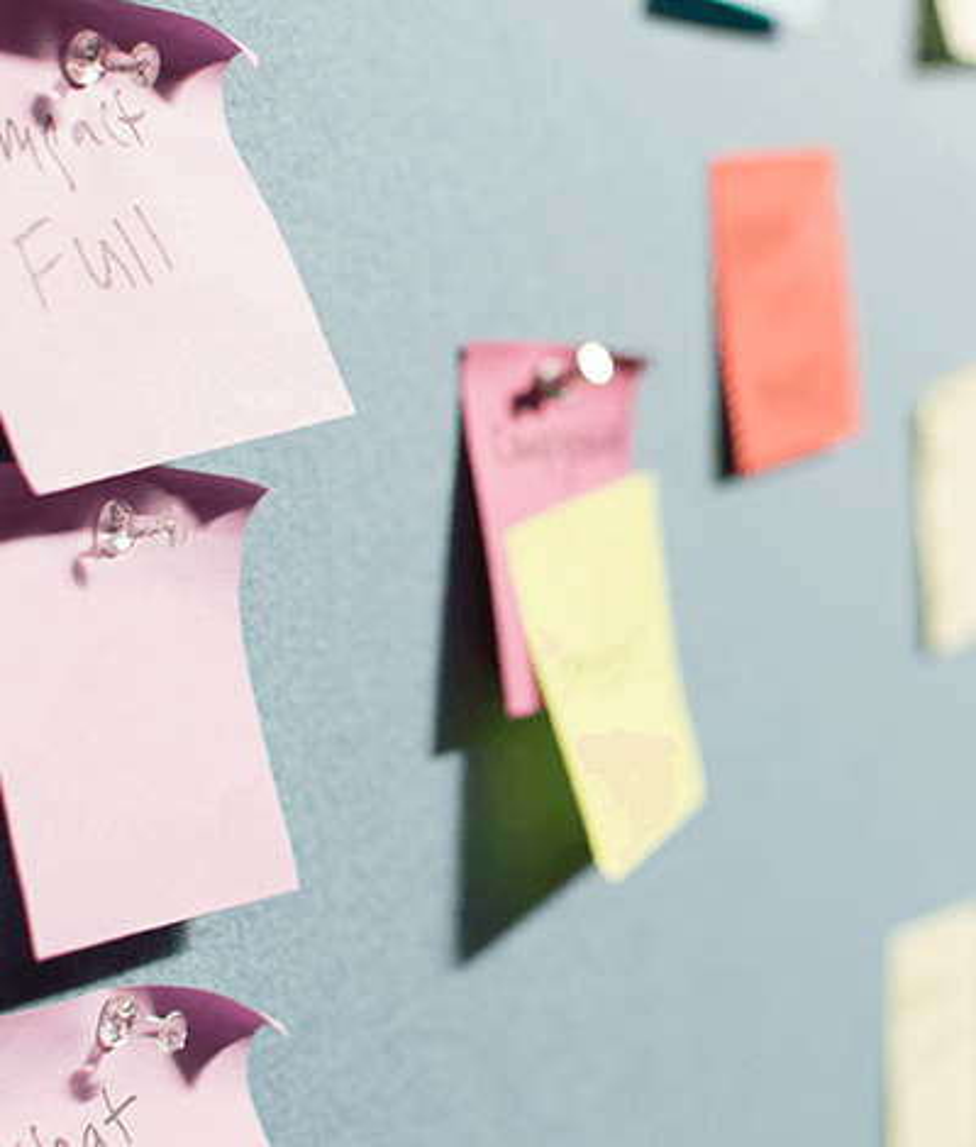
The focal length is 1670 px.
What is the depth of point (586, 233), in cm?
35.3
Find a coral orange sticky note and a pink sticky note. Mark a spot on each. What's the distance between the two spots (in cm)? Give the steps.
Coral orange sticky note: at (784, 308), depth ≈ 39.4 cm
Pink sticky note: at (535, 464), depth ≈ 33.8 cm
Gap across the image ≈ 7.3 cm
Depth gap = 39.4 − 33.8 = 5.6 cm
Distance = √(gap across the image² + depth gap²) = √(7.3² + 5.6²) = 9.2 cm
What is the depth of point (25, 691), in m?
0.26
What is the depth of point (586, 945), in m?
0.37
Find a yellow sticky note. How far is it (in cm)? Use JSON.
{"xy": [608, 665], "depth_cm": 35.2}
